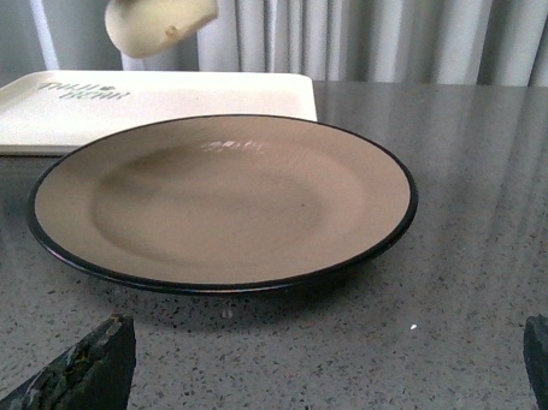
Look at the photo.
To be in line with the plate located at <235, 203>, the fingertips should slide 39 millimetres to the left.
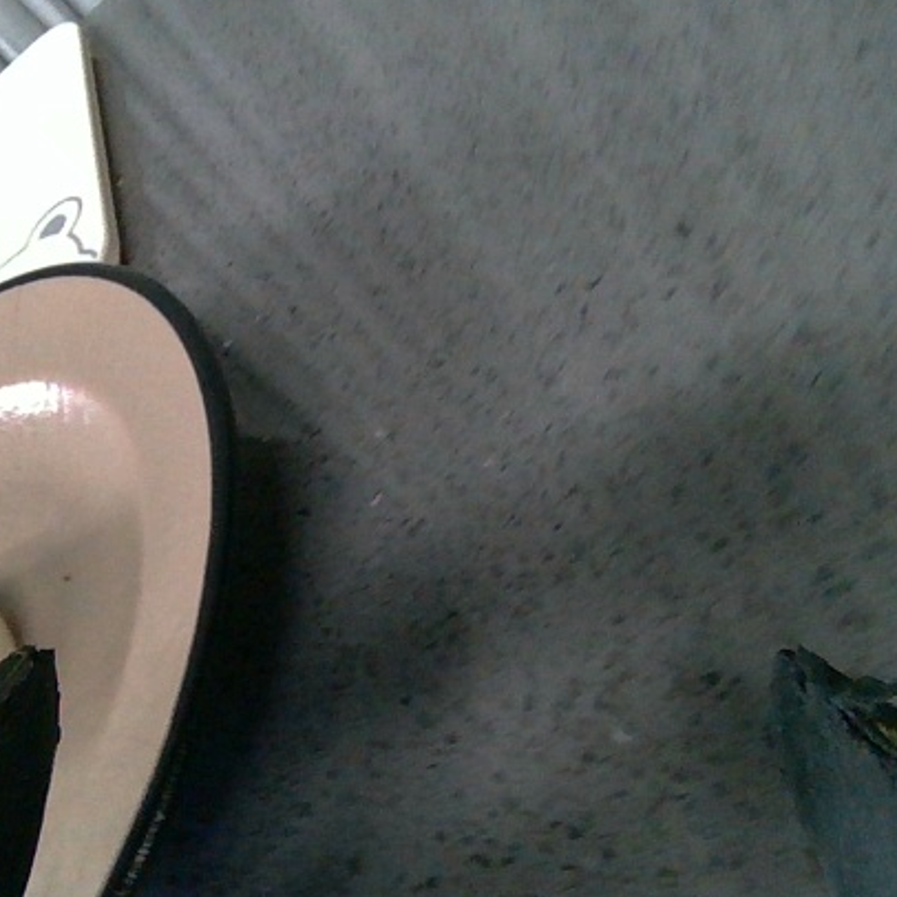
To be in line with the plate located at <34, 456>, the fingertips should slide 87 millimetres to the left.
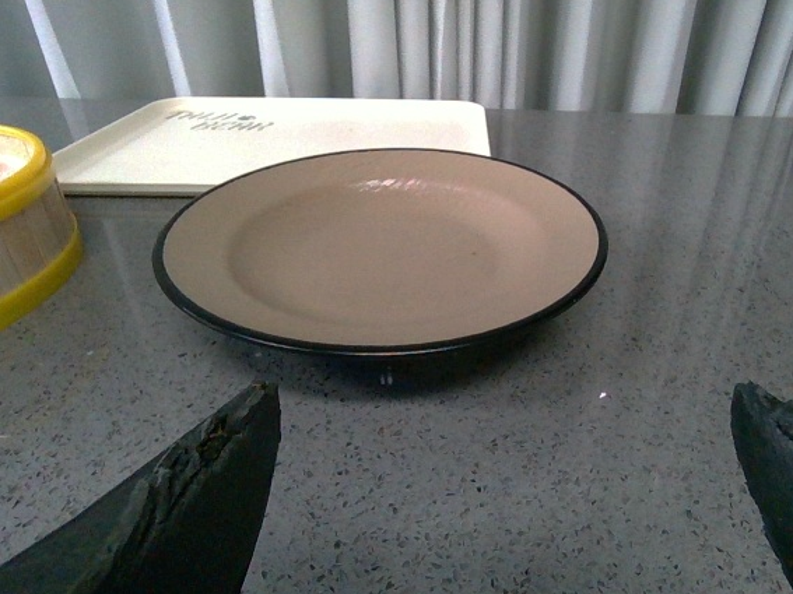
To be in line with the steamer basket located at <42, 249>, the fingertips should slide 237 millimetres to the left.
